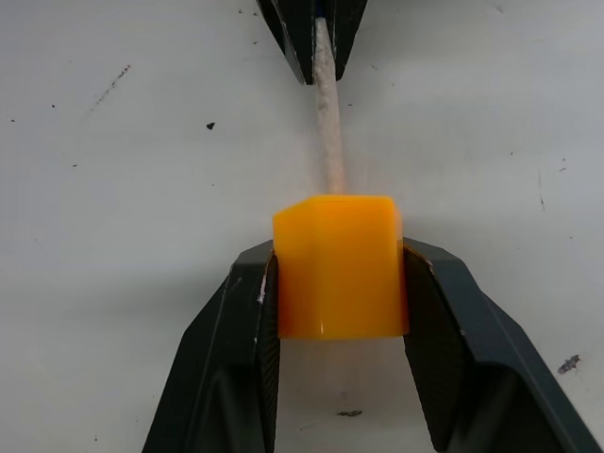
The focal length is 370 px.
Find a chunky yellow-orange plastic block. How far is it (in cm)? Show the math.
Position in the image: (336, 241)
Opposite edges: (335, 195), (342, 338)
Size in the image = sqrt((342 - 335)^2 + (338 - 195)^2) = 143 px
Actual size: about 2.9 cm
Depth = focal length * actual size / size in the image = 370 * 2.9 / 143 = 7.5 cm
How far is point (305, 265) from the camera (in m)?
0.078
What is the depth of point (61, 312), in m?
0.096
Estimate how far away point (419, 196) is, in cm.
10.8
